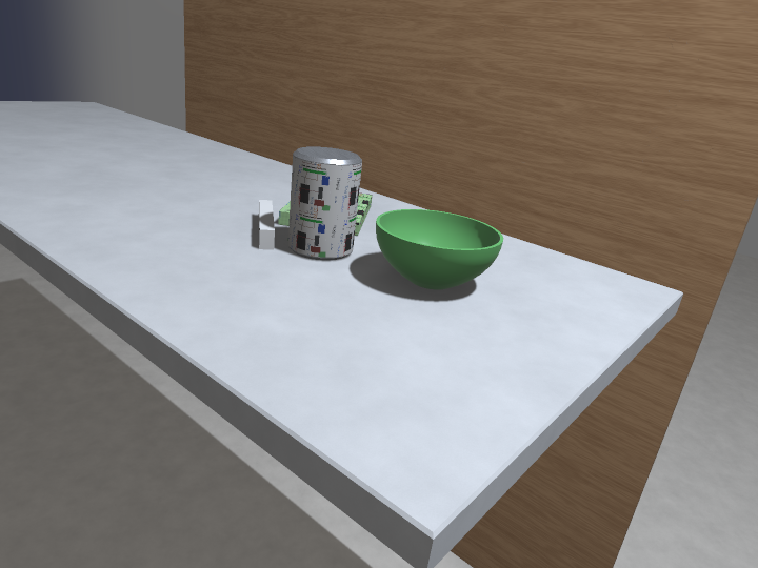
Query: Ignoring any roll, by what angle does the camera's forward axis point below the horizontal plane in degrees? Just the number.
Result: 23
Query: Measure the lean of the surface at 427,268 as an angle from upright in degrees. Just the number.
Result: 27
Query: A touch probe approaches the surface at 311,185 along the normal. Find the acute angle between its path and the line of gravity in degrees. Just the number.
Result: 90
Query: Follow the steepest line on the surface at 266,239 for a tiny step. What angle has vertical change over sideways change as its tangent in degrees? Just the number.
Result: 90
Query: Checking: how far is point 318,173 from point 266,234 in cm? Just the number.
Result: 10
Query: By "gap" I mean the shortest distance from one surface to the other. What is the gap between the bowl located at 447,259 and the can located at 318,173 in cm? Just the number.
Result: 3
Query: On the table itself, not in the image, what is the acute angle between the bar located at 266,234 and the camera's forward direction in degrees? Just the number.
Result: 14
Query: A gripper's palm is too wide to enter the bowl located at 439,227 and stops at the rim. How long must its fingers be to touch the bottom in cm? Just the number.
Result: 5
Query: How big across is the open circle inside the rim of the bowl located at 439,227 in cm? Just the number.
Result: 12
